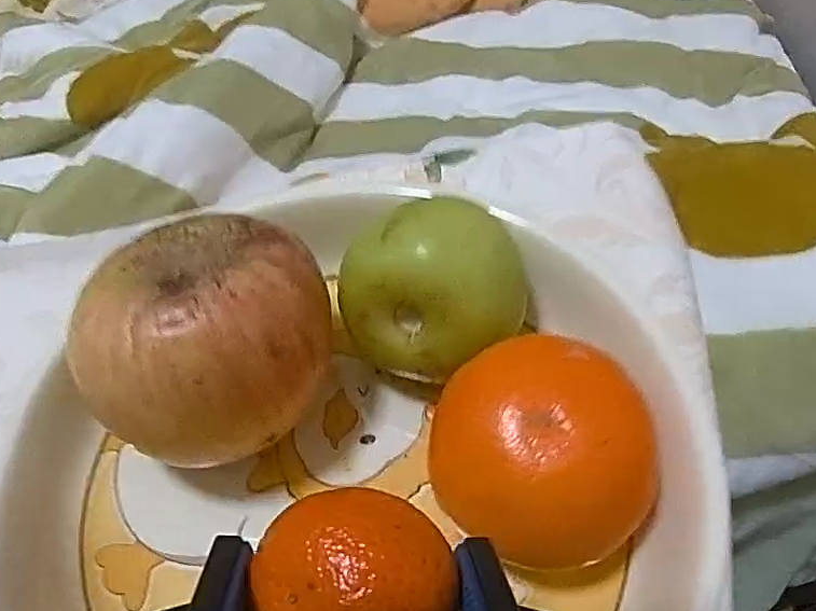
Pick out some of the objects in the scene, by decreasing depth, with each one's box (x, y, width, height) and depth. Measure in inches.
green apple: [337, 197, 191, 184], 6.6 in
large orange fruit: [429, 333, 230, 236], 5.6 in

